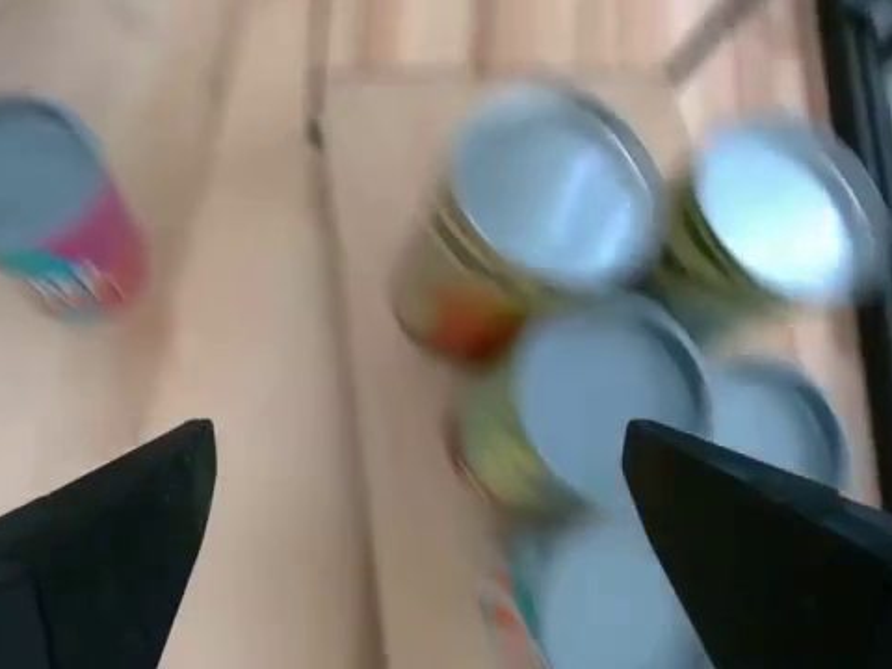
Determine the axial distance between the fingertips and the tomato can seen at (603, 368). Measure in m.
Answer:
0.077 m more.
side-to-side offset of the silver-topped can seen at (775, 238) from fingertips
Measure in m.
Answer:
Roughly 0.119 m right.
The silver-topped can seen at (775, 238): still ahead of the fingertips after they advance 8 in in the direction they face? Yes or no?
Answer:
no
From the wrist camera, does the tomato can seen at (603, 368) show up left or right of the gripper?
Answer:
I'm going with right.
